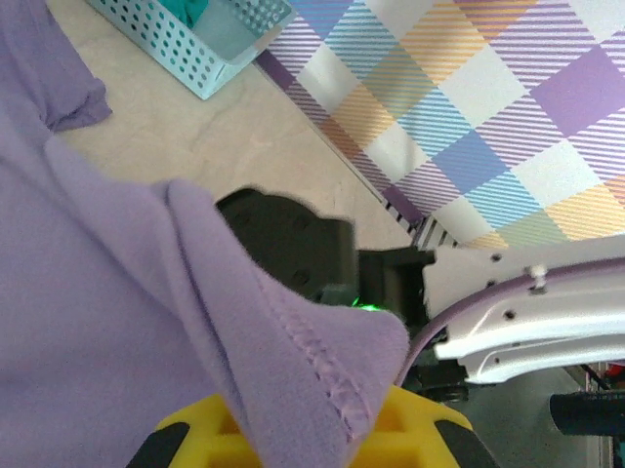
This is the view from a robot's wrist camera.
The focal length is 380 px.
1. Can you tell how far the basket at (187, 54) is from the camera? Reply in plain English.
The basket at (187, 54) lies at roughly 18.7 in from the camera.
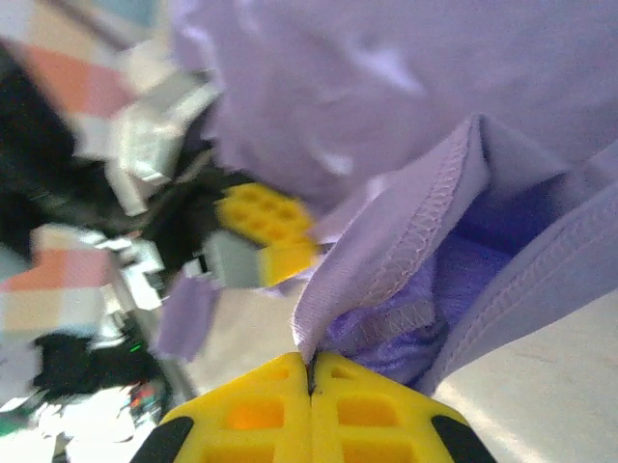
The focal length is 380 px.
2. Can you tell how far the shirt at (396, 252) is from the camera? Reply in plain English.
The shirt at (396, 252) lies at roughly 3.6 in from the camera.
